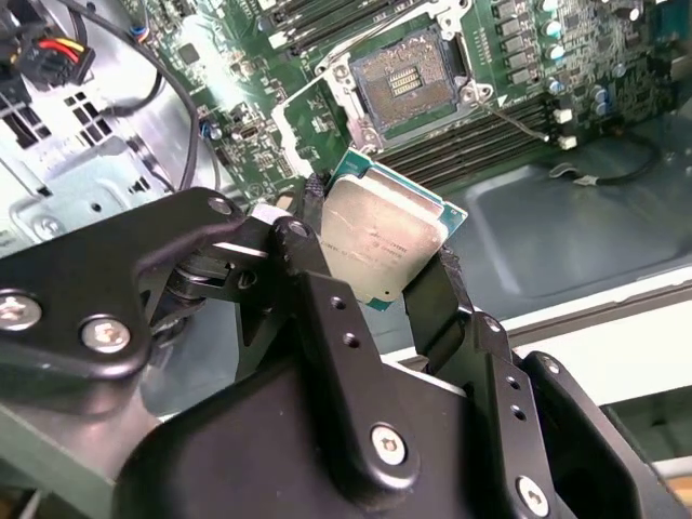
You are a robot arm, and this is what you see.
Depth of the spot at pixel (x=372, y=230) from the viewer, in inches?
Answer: 5.8 inches
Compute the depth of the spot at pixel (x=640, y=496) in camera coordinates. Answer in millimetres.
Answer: 82 millimetres
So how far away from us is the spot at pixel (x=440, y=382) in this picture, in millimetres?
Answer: 96 millimetres
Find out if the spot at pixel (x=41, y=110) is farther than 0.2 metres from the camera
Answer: Yes
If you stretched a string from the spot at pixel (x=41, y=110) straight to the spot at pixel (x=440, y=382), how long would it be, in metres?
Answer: 0.284 metres
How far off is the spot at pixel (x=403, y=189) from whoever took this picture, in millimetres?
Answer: 146 millimetres
